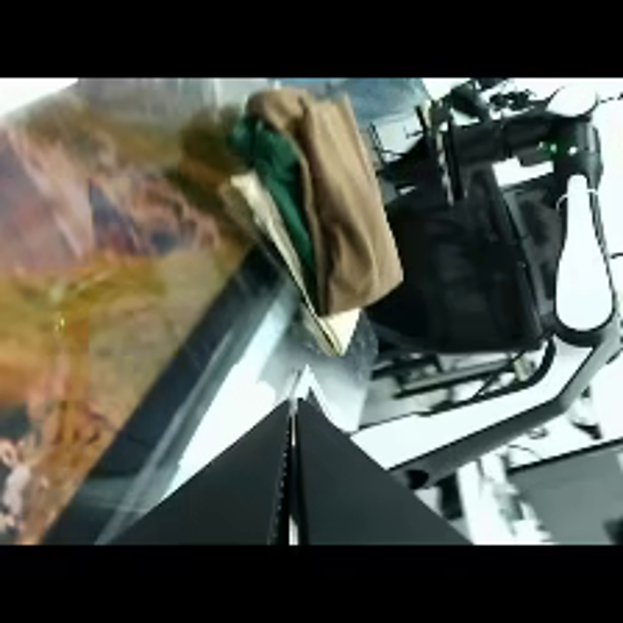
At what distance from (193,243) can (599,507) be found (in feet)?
3.568

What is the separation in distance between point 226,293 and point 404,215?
37.72 inches

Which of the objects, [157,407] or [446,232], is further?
[446,232]

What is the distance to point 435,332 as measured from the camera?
5.468 ft

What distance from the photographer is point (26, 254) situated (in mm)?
545

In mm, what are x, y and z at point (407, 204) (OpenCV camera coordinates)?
(293, -295, 1671)

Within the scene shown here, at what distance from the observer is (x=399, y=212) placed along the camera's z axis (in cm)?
168.1

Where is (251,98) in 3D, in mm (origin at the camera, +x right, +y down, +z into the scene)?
(-53, -307, 917)

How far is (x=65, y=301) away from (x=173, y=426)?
171 millimetres

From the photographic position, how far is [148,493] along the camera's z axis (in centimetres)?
61.0

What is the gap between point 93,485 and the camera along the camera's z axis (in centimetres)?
55.6

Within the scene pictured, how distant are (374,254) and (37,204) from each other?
562mm

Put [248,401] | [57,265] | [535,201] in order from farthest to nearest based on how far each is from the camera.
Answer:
[535,201]
[248,401]
[57,265]

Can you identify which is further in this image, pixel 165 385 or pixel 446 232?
pixel 446 232

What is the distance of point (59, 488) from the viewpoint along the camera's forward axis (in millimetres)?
526

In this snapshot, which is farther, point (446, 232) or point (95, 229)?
point (446, 232)

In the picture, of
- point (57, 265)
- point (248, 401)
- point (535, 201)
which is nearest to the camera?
point (57, 265)

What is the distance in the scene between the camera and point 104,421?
0.586m

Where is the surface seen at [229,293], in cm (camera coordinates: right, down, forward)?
(-7.5, -3.6, 82.6)

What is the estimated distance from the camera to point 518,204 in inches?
62.95

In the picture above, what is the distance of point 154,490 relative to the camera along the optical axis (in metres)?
0.617

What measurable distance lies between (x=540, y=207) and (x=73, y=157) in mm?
1250

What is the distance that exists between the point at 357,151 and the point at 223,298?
0.366 m
